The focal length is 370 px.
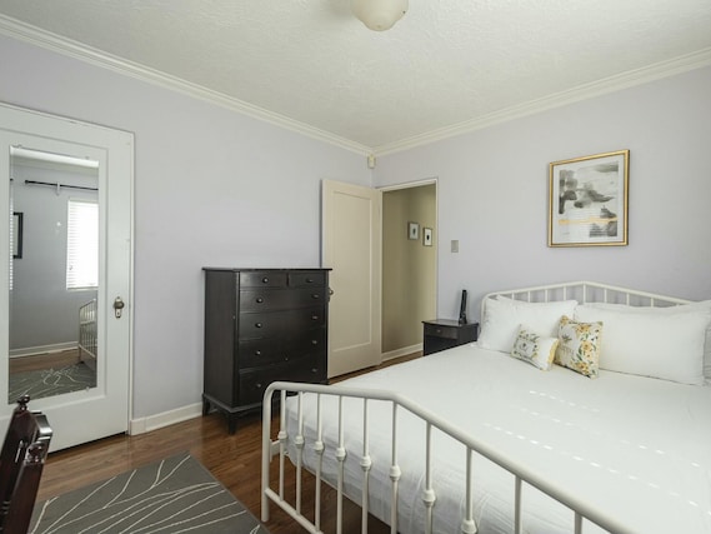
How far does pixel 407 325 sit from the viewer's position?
5.03 meters

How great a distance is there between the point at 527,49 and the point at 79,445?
3.81m

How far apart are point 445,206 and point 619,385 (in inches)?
84.1

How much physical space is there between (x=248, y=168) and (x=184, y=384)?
6.05 ft

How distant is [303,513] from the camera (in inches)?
71.0

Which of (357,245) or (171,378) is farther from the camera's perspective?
(357,245)

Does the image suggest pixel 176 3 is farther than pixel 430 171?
No

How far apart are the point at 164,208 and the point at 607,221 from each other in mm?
3259

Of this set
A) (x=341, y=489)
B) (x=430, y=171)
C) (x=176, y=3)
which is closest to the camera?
(x=341, y=489)

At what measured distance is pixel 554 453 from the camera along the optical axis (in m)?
1.25

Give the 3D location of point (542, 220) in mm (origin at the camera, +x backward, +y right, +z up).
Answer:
(-2964, 1537, 379)

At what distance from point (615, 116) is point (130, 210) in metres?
3.51

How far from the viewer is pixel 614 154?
2.58m

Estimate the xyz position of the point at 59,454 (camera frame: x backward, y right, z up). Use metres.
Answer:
(-2.39, -1.84, -1.17)

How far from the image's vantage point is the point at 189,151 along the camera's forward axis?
292cm

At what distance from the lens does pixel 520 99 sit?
9.58 feet

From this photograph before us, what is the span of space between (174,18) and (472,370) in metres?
2.64

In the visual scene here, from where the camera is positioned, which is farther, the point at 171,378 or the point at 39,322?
the point at 171,378

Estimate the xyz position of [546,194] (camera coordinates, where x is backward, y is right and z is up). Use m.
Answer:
(-2.94, 1.55, 0.59)

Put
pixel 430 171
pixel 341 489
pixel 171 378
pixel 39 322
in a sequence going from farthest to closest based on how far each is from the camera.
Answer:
pixel 430 171 → pixel 171 378 → pixel 39 322 → pixel 341 489

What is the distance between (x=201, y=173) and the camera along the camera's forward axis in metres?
2.98

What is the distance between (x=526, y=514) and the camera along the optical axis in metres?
0.98

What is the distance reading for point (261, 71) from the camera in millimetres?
2608
